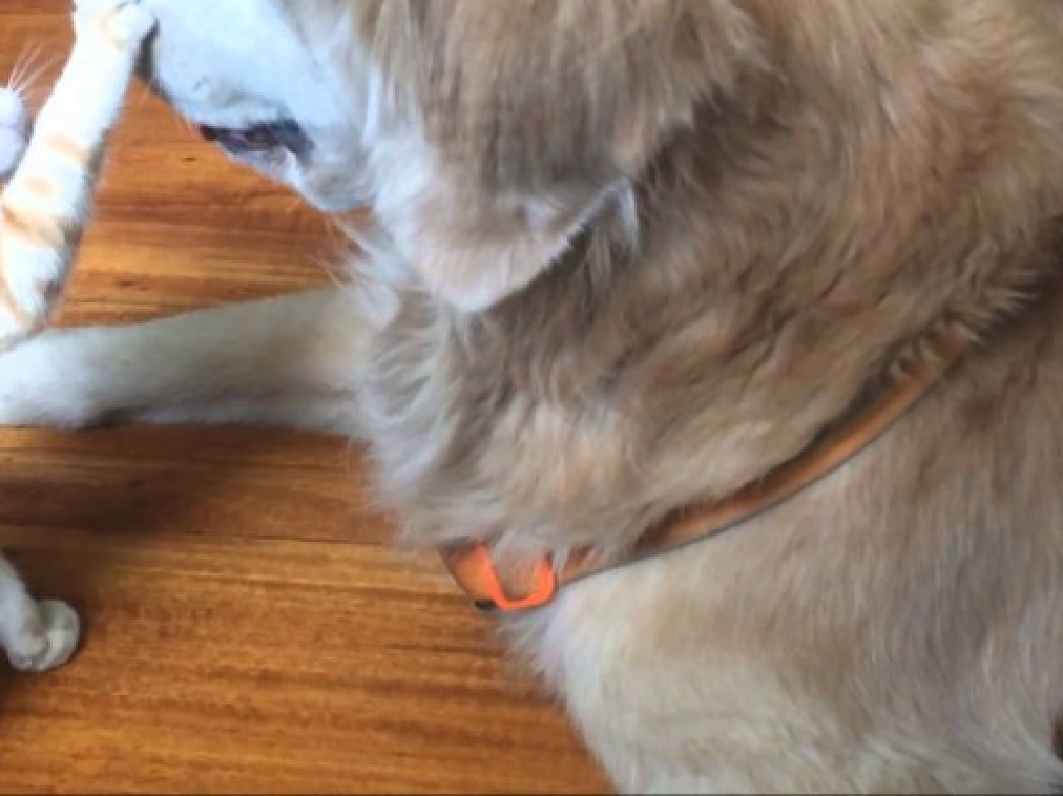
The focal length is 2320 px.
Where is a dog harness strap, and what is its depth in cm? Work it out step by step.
Location: (698, 517)
Opposite edges: (473, 603), (959, 349)
Size in pixels = sqrt((959 - 473)^2 + (603 - 349)^2) = 548 px
Real size: about 20.0 cm
Distance = focal length * real size / size in pixels = 2320 * 20.0 / 548 = 84.7 cm
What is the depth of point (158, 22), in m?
0.91
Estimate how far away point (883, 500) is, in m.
0.82
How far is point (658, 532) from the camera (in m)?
0.86
